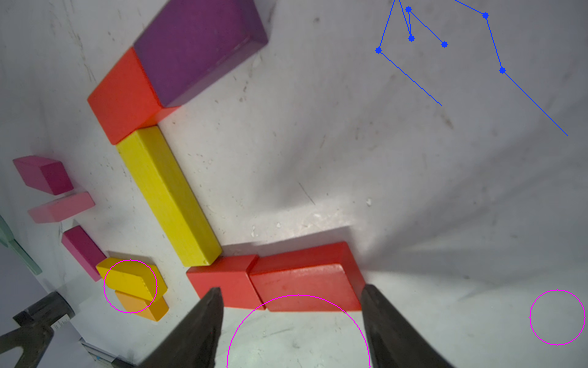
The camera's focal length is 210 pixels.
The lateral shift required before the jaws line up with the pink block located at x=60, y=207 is 20.7 centimeters to the left.
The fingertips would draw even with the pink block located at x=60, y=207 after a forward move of 9.0 centimeters.
